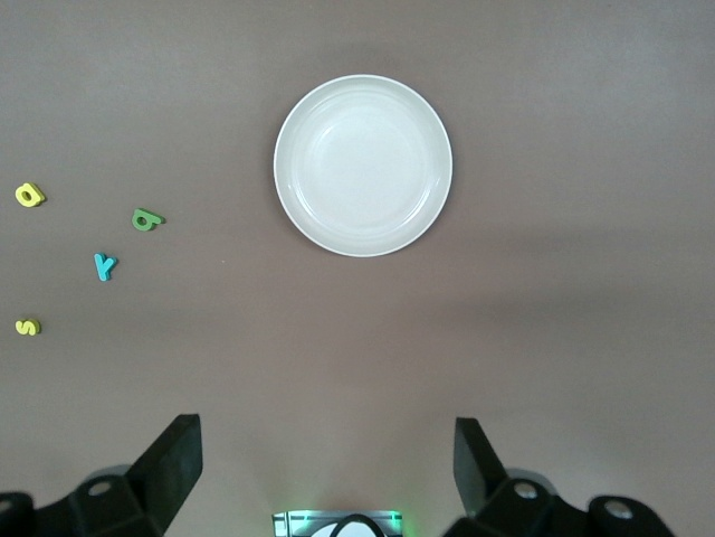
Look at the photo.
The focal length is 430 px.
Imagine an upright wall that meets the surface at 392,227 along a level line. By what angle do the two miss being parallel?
68 degrees

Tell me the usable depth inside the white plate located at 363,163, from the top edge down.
0.018 m

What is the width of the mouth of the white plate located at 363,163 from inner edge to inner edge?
0.187 m

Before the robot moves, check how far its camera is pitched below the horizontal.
73 degrees

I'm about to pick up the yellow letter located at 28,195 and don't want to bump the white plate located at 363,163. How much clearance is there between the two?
0.280 m

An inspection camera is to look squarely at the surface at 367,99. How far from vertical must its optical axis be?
20 degrees

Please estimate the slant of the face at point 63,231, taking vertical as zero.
90 degrees

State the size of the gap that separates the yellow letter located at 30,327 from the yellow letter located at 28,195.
0.149 m

